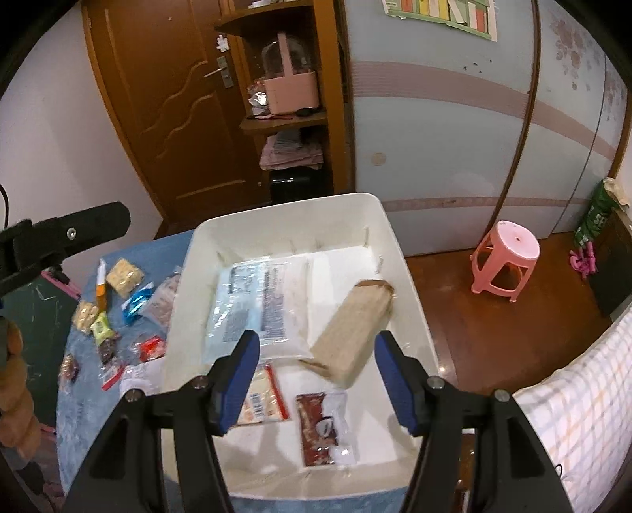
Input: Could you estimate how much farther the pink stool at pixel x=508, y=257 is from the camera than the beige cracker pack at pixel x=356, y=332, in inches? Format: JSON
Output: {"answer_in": 20.3}
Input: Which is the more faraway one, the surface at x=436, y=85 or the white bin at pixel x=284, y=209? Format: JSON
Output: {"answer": "surface at x=436, y=85"}
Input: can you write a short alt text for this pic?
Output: a robot gripper hovers over a table with packaged snacks, some of them inside a large tub, in a home room.
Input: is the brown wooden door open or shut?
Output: the brown wooden door looks shut.
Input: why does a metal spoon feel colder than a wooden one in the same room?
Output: metal conducts heat away from your hand faster than wood does.
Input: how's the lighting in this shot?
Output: fairly bright indoor light
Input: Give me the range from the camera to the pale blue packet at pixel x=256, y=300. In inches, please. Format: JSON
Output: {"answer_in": 11.1}
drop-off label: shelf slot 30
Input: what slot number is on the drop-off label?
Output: slot 30
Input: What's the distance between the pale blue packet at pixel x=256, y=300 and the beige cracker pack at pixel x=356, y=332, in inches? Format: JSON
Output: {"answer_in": 4.8}
